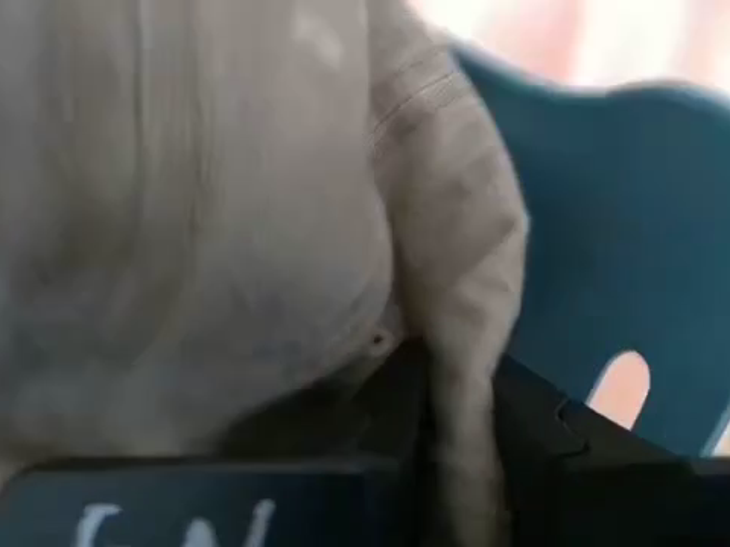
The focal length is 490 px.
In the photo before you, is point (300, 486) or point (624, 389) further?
point (624, 389)

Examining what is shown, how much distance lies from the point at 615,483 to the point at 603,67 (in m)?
0.21

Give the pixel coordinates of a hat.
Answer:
(184, 198)

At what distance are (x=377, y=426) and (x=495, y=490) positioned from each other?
0.085ft

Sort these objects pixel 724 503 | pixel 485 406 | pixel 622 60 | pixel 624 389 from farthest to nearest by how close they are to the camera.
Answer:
1. pixel 624 389
2. pixel 622 60
3. pixel 485 406
4. pixel 724 503

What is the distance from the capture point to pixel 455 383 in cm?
8.5

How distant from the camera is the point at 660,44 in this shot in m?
0.20

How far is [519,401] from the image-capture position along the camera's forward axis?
7.2cm

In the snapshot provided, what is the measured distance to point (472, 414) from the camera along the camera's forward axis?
0.269 feet

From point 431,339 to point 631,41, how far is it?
190mm

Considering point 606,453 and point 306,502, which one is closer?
point 306,502

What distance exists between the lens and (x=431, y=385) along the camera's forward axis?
3.45 inches

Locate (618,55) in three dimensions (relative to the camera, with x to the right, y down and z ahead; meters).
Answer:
(0.110, -0.095, 0.205)

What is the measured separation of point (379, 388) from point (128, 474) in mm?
48

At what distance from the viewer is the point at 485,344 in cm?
8.7

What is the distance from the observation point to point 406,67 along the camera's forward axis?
10.0cm

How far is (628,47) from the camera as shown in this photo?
0.20 meters

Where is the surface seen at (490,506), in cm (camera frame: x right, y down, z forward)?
(2.0, 3.8, 7.8)
